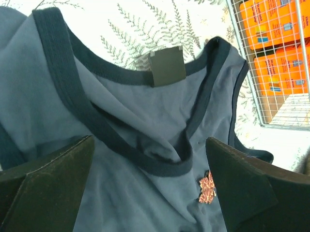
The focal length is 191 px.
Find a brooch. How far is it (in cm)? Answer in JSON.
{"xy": [207, 187], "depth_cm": 24.5}
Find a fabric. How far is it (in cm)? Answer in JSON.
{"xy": [135, 203], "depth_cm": 18.3}
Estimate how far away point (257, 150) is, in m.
0.326
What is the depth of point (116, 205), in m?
0.171
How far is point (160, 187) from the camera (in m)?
0.196
